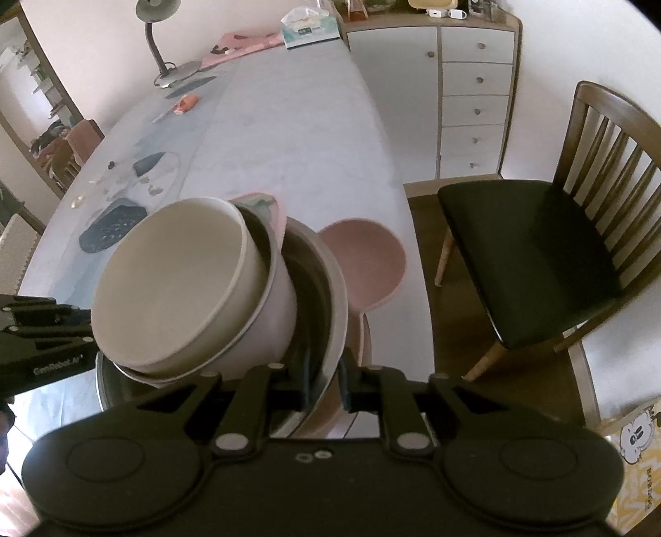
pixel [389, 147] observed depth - 36.7 centimeters
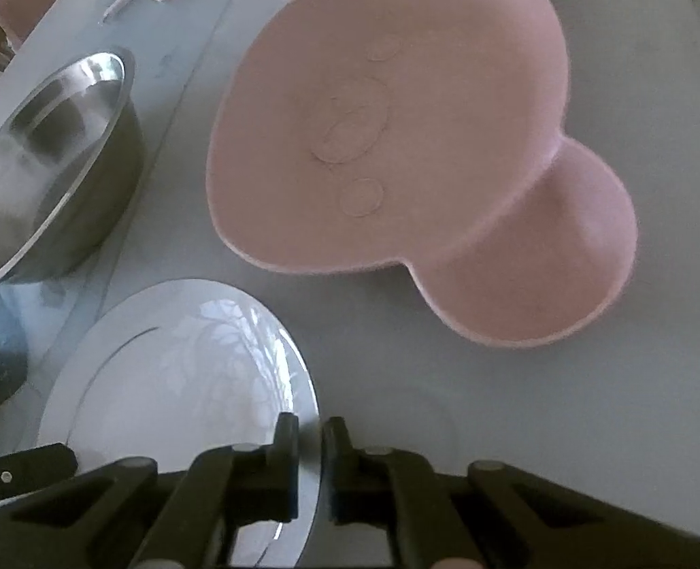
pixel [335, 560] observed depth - 14.5 centimeters
